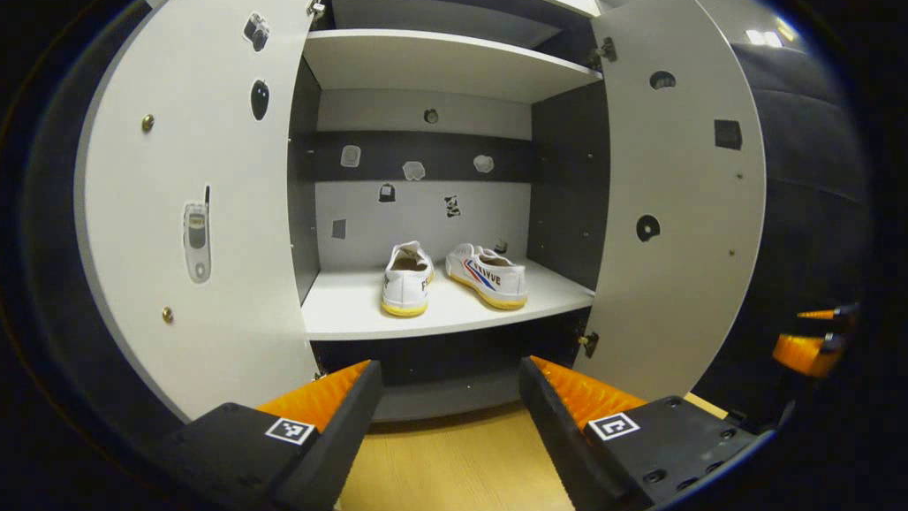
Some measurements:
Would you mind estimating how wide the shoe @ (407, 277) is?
6.3 centimetres.
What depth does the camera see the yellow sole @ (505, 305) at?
38.5 centimetres.
